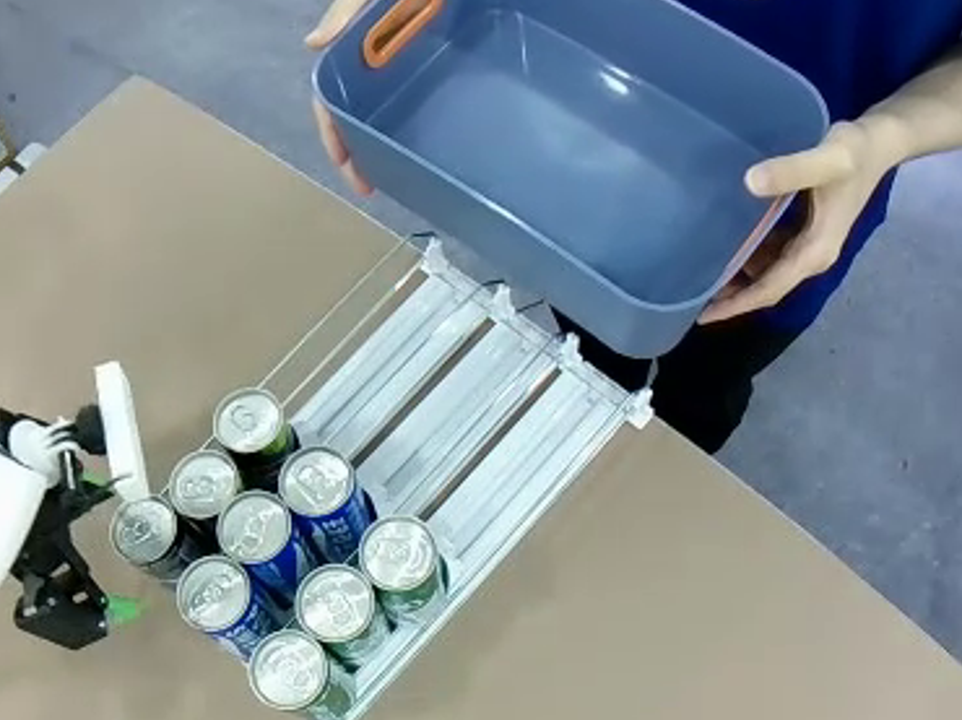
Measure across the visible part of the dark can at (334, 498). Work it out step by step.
Actual span ≈ 4.5 cm
Edge pixels: (300, 521), (357, 484)
Span in the image = sqrt((357 - 300)^2 + (521 - 484)^2) = 68 px
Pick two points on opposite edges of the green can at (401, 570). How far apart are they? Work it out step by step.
Actual span ≈ 4.5 cm
Edge pixels: (376, 583), (439, 552)
Span in the image = sqrt((439 - 376)^2 + (583 - 552)^2) = 70 px
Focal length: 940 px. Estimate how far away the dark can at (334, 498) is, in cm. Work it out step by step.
Depth = focal length * actual span / span in the image = 940 * 4.5 / 68 = 62.2 cm
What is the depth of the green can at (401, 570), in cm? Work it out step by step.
Depth = focal length * actual span / span in the image = 940 * 4.5 / 70 = 60.4 cm
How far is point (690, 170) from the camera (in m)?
0.56
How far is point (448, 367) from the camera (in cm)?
79.4
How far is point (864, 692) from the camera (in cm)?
65.8
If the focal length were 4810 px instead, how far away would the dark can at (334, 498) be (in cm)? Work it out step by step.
Depth = focal length * actual span / span in the image = 4810 * 4.5 / 68 = 318.3 cm
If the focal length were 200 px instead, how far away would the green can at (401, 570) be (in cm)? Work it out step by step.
Depth = focal length * actual span / span in the image = 200 * 4.5 / 70 = 12.9 cm
